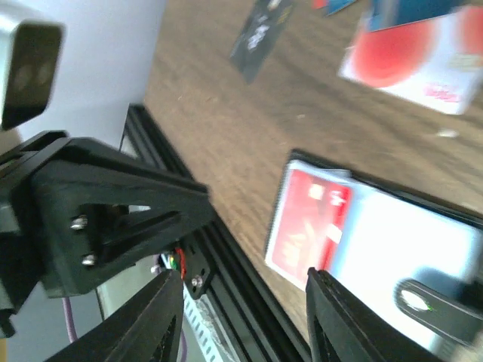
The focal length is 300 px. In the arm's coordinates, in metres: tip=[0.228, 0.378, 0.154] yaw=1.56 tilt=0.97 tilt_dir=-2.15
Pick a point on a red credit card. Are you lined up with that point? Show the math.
Red credit card: pixel (312, 213)
Spot straight below the gripper: (410, 242)
Error right in the image ≈ -0.068 m
Error up in the image ≈ 0.013 m
Image right, in the arm's axes = (cos(yaw), sin(yaw)) = (cos(1.56), sin(1.56)) = (0.011, 1.000)
Image up, in the arm's axes = (-sin(yaw), cos(yaw)) = (-1.000, 0.011)
Move = error right × image right + error up × image up = -0.068 × (0.011, 1.000) + 0.013 × (-1.000, 0.011) = (-0.014, -0.068) m
Goal = tip + move = (0.228, 0.378) + (-0.014, -0.068) = (0.214, 0.310) m
Length of the move = √((-0.014)² + (-0.068)²) = 0.069 m
Lined up (within 0.02 m)? 0.069 ≥ 0.02, so no
